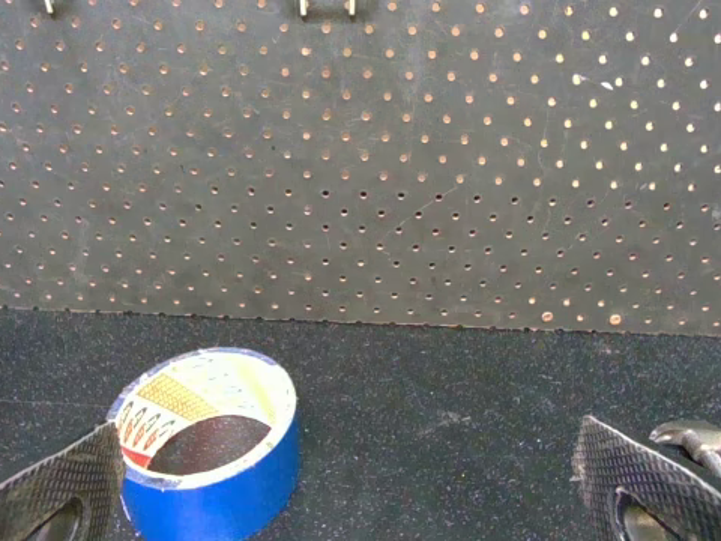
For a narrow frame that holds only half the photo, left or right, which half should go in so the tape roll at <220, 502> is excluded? right
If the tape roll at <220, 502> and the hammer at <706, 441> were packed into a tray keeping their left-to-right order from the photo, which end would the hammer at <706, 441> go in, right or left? right
